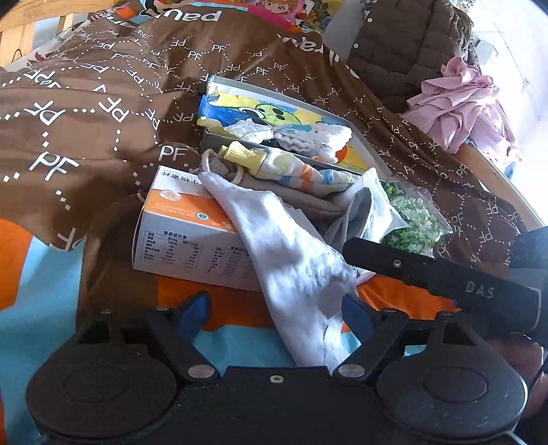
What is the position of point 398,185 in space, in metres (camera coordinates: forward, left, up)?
(0.377, -0.195, 0.082)

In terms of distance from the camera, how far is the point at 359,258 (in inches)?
5.82

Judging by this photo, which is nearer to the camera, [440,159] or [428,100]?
[440,159]

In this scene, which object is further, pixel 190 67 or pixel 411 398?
pixel 190 67

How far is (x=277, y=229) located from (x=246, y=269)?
34 millimetres

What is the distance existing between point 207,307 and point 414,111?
752 millimetres

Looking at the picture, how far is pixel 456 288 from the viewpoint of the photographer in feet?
0.370

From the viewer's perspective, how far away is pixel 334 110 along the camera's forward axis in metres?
0.600

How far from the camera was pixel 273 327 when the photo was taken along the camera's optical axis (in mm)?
158

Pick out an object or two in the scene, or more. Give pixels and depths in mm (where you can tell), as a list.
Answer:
- picture box (337, 120)
- white cloth (301, 274): 166 mm

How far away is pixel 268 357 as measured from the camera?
0.141 metres

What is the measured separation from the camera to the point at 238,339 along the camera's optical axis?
13.6cm

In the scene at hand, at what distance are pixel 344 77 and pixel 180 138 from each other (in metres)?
0.563

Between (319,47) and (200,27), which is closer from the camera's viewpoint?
(200,27)

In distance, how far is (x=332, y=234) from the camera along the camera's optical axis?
23.3cm

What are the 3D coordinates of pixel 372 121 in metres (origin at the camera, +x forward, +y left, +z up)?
(0.586, -0.247, 0.298)

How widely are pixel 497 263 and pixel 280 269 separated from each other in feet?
1.482

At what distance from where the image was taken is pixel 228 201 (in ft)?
0.519
